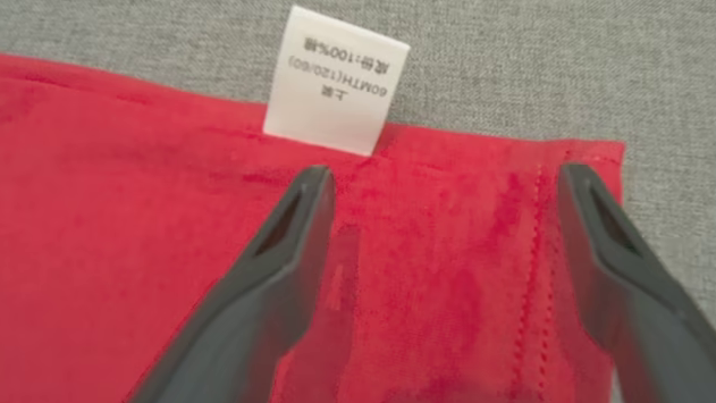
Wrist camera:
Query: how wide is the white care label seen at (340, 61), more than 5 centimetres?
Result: no
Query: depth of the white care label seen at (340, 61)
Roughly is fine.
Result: 12 centimetres
